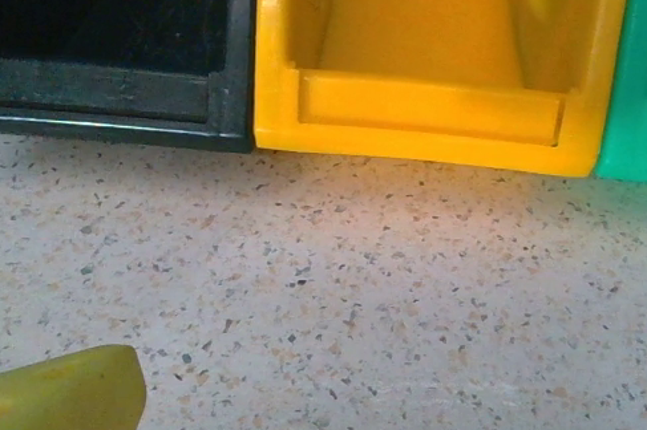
If you were moving the black bin at <110, 1> instead, would you move it left or right, as the camera sees it, to put it dead centre?
Answer:
Right.
In a per-half count of items, which half's total, left or right, does the black bin at <110, 1> not add to?
Answer:
Right.
